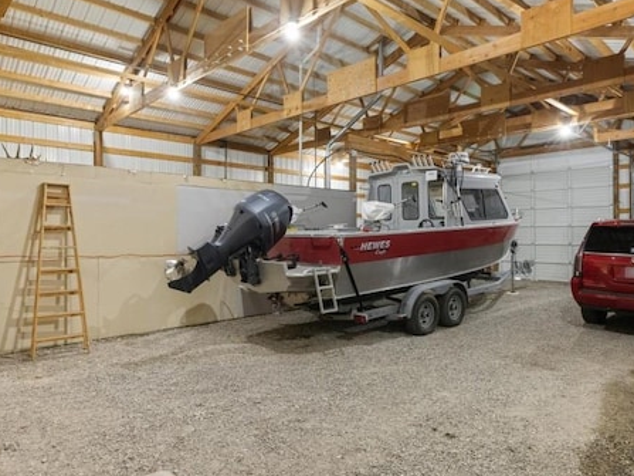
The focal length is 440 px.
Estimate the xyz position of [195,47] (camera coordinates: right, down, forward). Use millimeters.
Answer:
(-2217, -3514, 8311)

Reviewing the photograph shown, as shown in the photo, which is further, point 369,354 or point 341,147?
point 341,147

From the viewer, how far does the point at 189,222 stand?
7237mm

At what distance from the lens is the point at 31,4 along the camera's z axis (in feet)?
23.4

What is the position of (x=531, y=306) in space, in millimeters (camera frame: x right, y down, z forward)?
(4077, 1290, 7998)

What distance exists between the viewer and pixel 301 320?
7.27 metres

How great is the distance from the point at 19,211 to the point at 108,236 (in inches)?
41.4

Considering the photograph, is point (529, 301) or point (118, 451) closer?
point (118, 451)

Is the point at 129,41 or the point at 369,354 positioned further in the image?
the point at 129,41

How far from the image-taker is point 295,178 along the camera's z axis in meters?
14.2

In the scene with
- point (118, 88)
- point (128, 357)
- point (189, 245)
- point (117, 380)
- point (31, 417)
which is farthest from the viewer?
point (118, 88)

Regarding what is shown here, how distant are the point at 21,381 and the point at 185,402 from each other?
1950 millimetres

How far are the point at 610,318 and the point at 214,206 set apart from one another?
6.62 meters

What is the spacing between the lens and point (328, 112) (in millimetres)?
11452

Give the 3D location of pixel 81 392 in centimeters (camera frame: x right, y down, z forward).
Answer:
(-211, 140, 421)

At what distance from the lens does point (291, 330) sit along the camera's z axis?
658cm

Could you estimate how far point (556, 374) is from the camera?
4.13 metres

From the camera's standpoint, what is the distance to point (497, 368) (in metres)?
4.37

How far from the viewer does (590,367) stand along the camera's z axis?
4.32 meters

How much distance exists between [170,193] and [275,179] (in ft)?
22.7

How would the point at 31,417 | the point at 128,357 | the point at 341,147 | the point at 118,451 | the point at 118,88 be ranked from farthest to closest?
the point at 341,147 → the point at 118,88 → the point at 128,357 → the point at 31,417 → the point at 118,451

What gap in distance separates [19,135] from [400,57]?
8.35 meters

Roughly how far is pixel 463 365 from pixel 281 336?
266 centimetres
